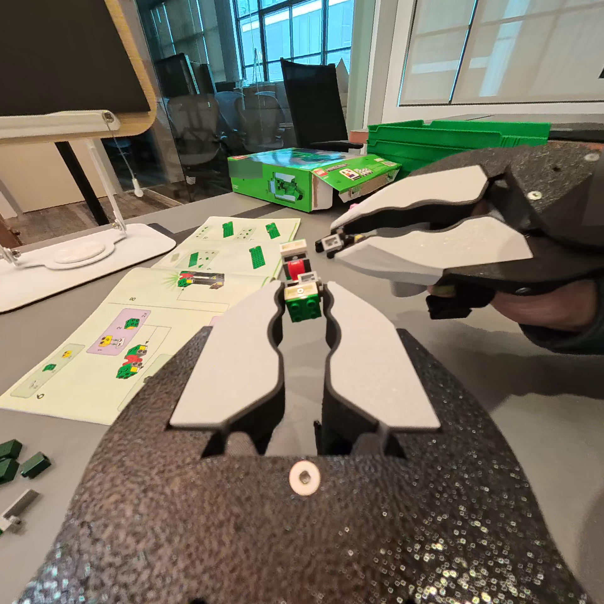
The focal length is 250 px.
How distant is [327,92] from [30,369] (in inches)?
65.30

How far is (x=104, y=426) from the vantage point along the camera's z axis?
0.581ft

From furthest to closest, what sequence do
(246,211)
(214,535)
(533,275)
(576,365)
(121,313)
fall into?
1. (246,211)
2. (121,313)
3. (576,365)
4. (533,275)
5. (214,535)

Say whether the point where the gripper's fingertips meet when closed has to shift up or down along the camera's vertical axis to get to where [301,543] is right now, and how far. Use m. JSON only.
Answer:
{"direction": "down", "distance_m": 0.049}

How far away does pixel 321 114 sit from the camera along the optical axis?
4.311 feet

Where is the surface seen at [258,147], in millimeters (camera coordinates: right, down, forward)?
(-583, -2065, 3391)

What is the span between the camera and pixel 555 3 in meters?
2.48

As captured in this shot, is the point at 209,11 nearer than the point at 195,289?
No

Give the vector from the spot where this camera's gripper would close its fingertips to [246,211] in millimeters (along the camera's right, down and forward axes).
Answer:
(-114, -176, 377)

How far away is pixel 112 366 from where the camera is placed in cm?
21.5

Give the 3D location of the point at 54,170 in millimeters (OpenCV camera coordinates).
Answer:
(-2636, -1397, 2696)

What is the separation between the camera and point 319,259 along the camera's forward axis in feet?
1.17

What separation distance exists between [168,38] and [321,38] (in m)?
2.64

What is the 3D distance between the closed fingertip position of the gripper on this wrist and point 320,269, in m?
0.20

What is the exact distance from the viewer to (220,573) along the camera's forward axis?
39mm

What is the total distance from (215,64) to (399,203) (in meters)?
6.30

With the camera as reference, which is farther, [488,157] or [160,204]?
[160,204]

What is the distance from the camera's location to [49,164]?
2648mm

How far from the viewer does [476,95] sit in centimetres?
313.6

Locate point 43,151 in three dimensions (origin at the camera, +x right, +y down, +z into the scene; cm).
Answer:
(-263.3, -153.4, 258.2)

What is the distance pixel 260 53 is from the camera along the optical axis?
466.4 cm

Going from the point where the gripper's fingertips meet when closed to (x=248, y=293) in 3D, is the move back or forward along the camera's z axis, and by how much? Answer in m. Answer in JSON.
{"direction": "forward", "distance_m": 0.128}

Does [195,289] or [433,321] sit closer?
[433,321]

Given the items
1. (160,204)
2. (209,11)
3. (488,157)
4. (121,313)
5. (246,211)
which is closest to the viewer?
(488,157)

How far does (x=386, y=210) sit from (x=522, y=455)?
0.17 m

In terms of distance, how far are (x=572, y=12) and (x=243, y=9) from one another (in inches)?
185.54

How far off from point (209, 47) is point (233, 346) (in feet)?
21.22
